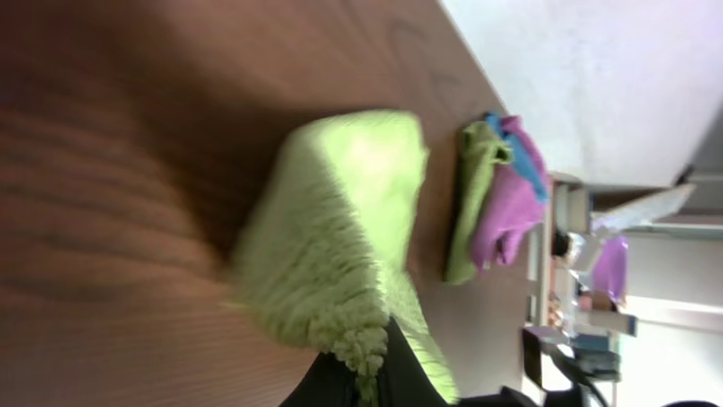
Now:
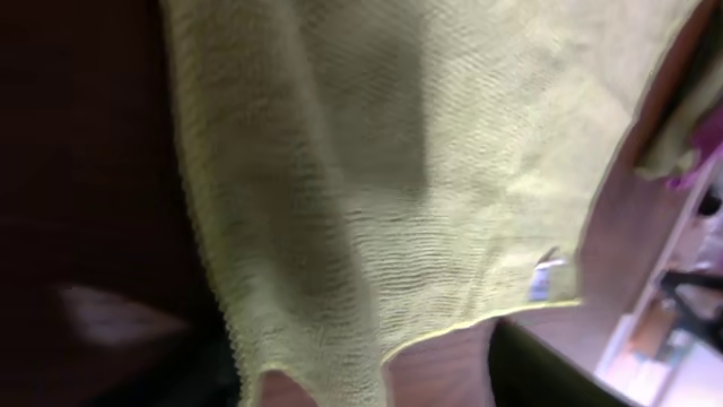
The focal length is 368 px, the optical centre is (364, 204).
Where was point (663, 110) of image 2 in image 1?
[448, 235]
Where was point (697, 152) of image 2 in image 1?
[475, 263]
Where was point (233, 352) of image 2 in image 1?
on the gripper
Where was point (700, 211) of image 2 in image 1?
[557, 251]
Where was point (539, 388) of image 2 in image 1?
on the gripper
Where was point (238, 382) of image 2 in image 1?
on the gripper
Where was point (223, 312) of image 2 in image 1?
on the gripper
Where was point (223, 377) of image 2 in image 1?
on the gripper
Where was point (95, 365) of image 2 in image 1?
out of view
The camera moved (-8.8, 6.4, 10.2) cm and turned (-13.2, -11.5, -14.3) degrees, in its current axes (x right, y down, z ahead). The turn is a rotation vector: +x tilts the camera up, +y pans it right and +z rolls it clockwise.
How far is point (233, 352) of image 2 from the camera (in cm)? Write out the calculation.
Match in image 1: it moves with the camera, so can't triangulate
Depth ≈ 8.6 cm
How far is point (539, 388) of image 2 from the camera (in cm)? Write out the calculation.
Match in image 1: it moves with the camera, so can't triangulate
Depth ≈ 6.7 cm
